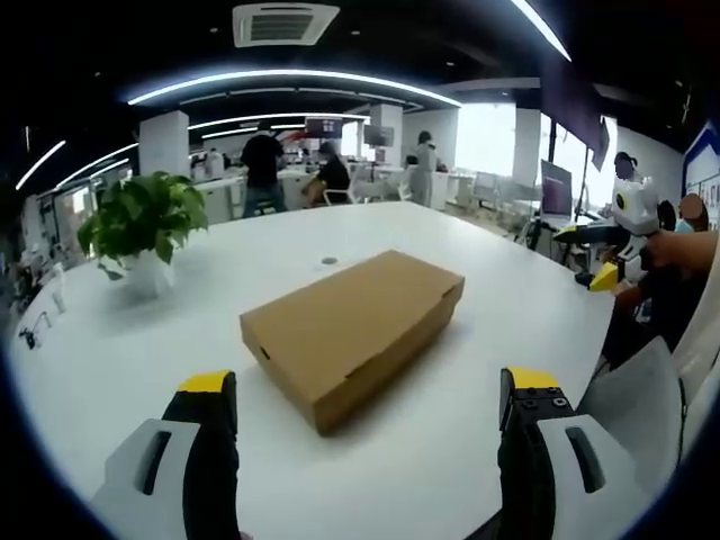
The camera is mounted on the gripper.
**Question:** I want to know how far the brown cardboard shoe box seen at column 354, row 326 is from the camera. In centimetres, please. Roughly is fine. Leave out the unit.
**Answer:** 26

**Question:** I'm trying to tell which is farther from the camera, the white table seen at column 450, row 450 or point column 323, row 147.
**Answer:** point column 323, row 147

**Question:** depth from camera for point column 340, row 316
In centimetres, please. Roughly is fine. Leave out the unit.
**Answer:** 27

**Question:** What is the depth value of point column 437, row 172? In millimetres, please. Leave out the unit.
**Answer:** 4018

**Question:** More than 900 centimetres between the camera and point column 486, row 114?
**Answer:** No

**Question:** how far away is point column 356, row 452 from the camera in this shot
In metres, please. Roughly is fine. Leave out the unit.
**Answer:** 0.20

